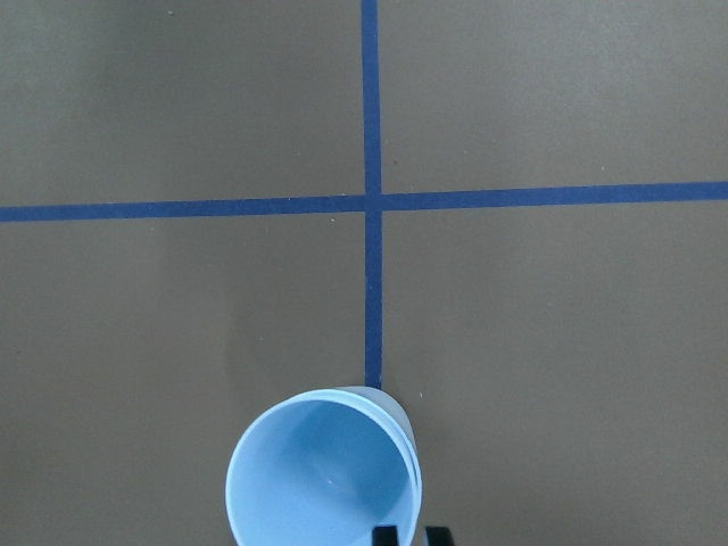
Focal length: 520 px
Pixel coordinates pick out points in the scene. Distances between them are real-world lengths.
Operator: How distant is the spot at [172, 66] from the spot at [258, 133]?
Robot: about 7.6 centimetres
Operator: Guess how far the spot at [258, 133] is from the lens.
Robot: about 32.8 centimetres
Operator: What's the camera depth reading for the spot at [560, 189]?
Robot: about 29.7 centimetres
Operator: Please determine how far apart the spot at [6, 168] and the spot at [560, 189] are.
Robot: about 35.9 centimetres
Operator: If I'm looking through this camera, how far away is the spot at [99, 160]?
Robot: about 34.4 centimetres
